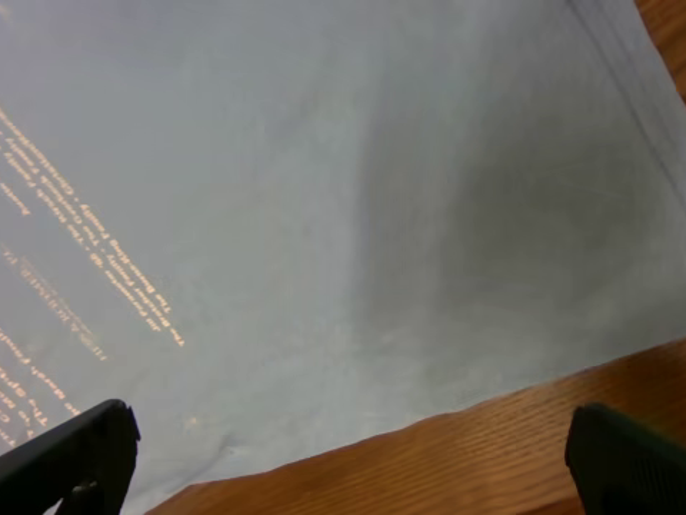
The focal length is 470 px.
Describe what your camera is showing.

A pale grey-blue piece of fabric with slanted lines of light-coloured text lies spread out on a brown wooden surface, with two dark gripper fingers at the lower corners.

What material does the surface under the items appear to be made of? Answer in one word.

Wood

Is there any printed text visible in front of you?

Yes, there is.

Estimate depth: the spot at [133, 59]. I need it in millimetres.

204

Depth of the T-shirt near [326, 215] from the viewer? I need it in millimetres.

212

